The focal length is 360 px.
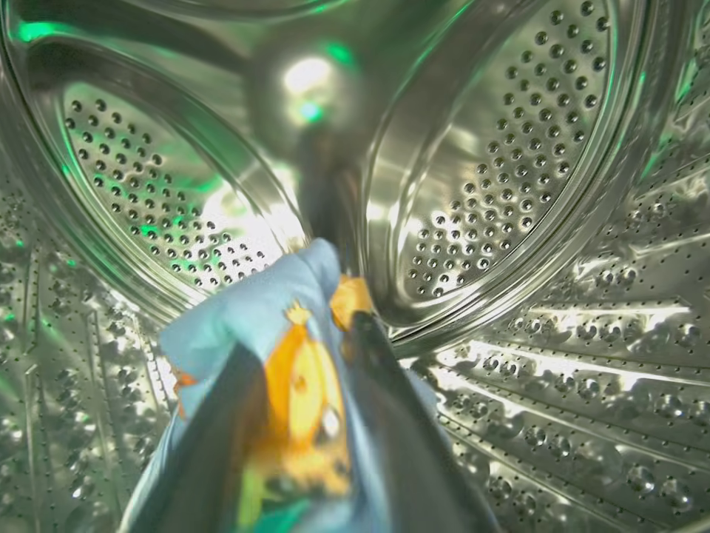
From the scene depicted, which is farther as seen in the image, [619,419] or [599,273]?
[599,273]

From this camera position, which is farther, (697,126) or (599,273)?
(599,273)

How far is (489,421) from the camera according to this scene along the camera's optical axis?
32.7 centimetres

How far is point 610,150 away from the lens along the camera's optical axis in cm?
32.0

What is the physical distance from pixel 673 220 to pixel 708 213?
0.026m

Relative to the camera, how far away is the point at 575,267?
34.7 centimetres

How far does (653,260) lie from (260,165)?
31.6 cm

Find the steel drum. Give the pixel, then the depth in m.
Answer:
[513, 148], 0.325 m

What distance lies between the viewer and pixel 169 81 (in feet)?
0.917

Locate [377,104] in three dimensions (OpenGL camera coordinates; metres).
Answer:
(0.018, 0.130, -0.290)

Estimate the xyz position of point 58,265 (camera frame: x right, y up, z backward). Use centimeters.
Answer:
(-25.5, 0.0, -28.8)

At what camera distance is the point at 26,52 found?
0.789ft

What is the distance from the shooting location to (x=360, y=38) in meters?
0.264

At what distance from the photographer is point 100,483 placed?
0.225 m

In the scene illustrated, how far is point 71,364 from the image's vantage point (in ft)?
0.854

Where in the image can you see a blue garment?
(264,334)

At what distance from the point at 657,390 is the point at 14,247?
46.1 cm

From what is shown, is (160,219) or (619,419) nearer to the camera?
(619,419)

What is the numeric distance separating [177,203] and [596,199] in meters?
0.384
